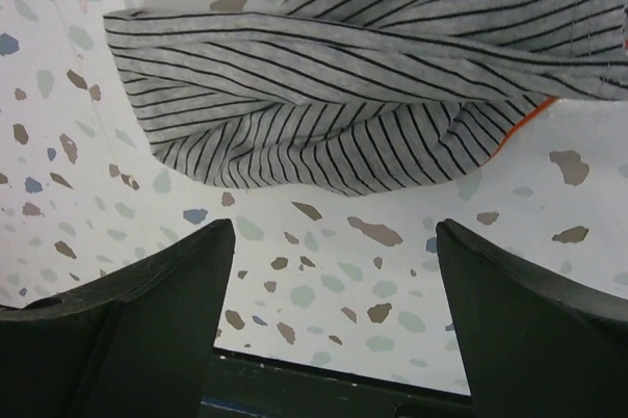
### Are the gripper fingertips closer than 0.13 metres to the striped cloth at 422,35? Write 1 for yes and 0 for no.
1

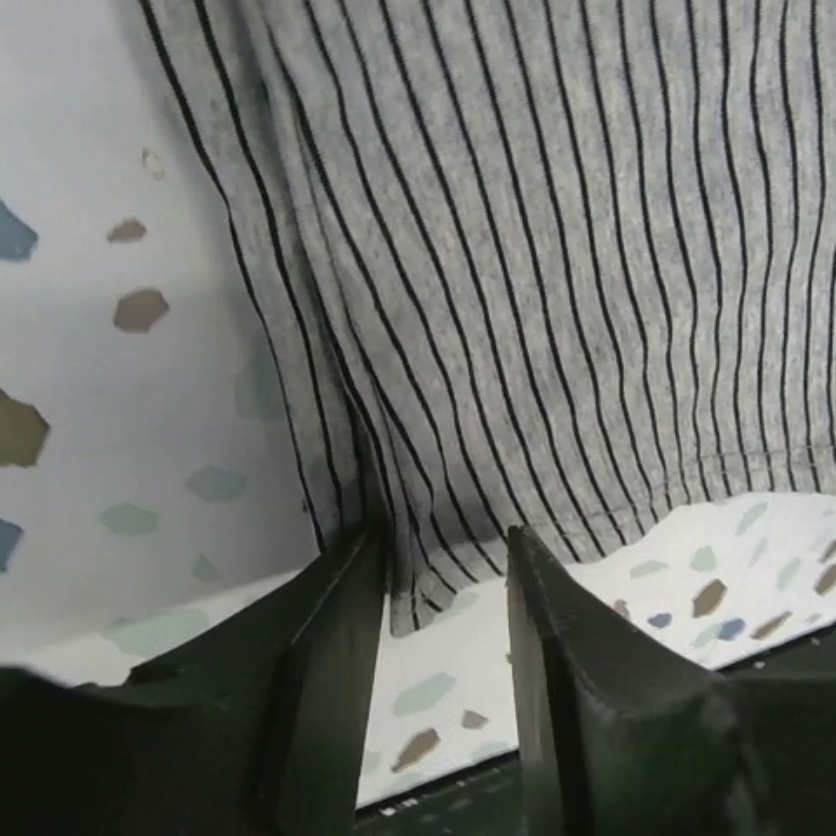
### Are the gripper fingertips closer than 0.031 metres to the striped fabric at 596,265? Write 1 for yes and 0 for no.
0

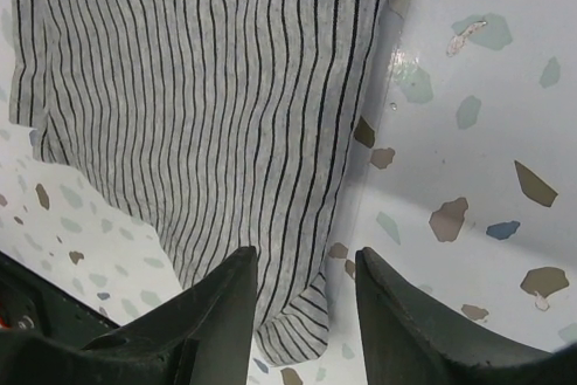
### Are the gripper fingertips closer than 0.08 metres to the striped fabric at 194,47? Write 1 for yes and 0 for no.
0

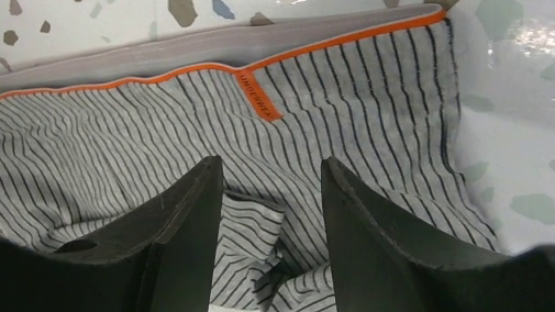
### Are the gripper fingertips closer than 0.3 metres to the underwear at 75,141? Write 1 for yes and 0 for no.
1

